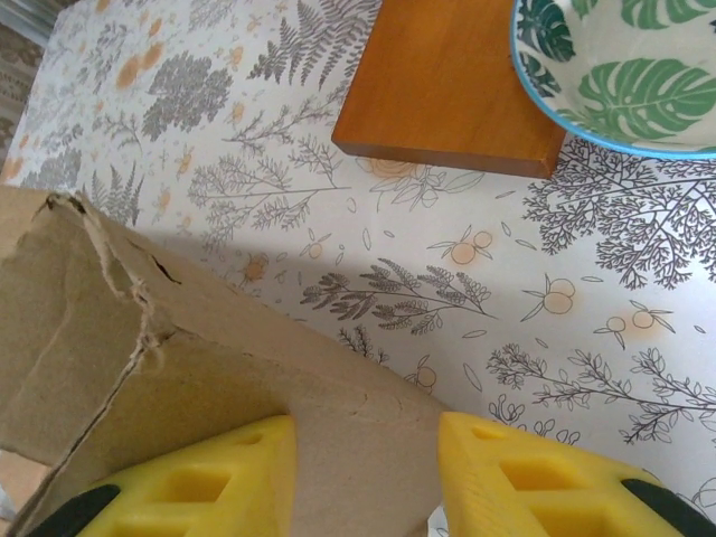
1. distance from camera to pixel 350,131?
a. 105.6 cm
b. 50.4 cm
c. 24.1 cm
c
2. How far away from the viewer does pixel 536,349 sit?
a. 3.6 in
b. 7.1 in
b
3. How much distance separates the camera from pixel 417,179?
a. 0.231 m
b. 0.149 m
a
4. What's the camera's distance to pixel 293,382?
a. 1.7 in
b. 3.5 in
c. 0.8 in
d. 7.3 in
b
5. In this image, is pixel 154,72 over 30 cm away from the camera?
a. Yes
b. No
a
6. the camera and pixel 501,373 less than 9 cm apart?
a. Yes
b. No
b
